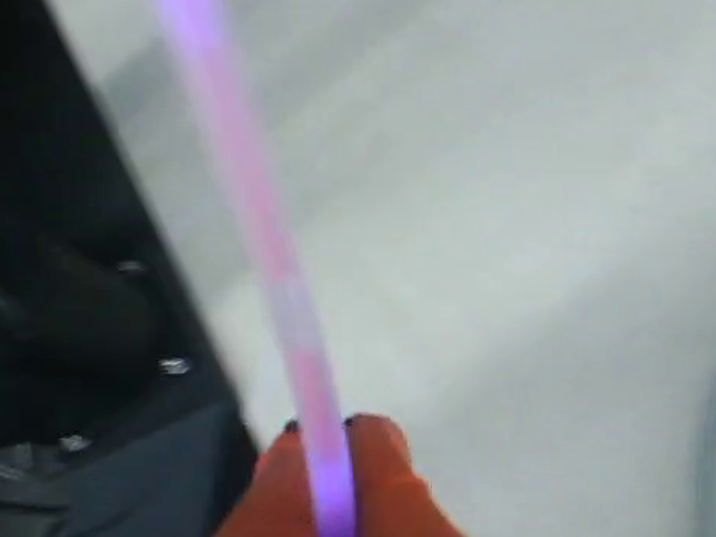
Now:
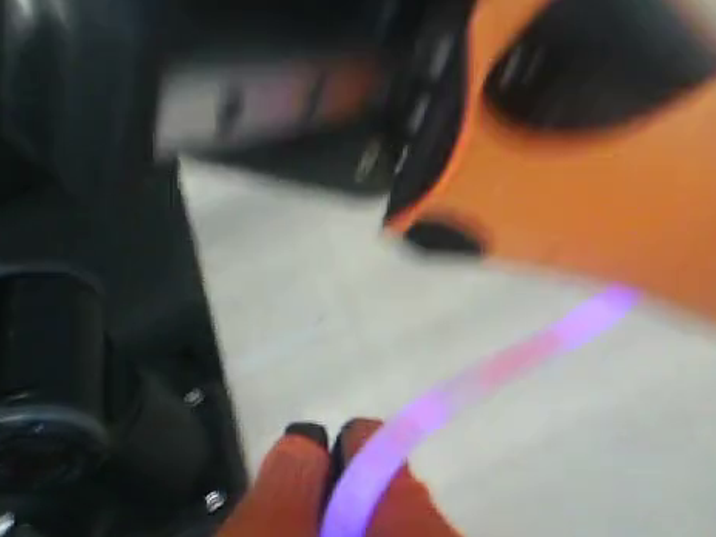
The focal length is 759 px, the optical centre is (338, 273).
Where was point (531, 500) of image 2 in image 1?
[513, 297]
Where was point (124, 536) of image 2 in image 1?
[86, 418]
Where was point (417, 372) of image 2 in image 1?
[373, 187]
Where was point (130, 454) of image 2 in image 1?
[55, 329]
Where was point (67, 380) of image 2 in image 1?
out of view
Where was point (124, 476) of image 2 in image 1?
[58, 354]
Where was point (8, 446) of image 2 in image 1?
out of view
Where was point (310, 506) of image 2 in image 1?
on the gripper
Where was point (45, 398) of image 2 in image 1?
out of view
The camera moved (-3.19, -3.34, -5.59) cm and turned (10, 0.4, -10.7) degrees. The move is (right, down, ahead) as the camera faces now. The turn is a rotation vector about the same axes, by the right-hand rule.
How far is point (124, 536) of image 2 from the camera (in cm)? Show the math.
In image 1: (86, 418)
Lens distortion: small
Without the rotation = (86, 418) rotated by (-10, -0.4, 10.7) degrees = (32, 508)
Parallax in x = 32 - 124 = -92 px
Pixels from centre = 32 - 338 = -306 px
Depth = (focal length * move right - pixels from centre * move ahead) / parallax = (759 * (-3.19) - (-306) * (-5.59)) / (-92) = (-2421.21 - 1710.54) / (-92) = -4131.75 / (-92) = 44.9 cm
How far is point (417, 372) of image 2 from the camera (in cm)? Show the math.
In image 1: (373, 187)
Lens distortion: small
Without the rotation = (373, 187) rotated by (-10, -0.4, 10.7) degrees = (371, 327)
Parallax in x = 371 - 417 = -46 px
Pixels from centre = 371 - 338 = 33 px
Depth = (focal length * move right - pixels from centre * move ahead) / parallax = (759 * (-3.19) - 33 * (-5.59)) / (-46) = (-2421.21 - (-184.47)) / (-46) = -2236.74 / (-46) = 48.6 cm
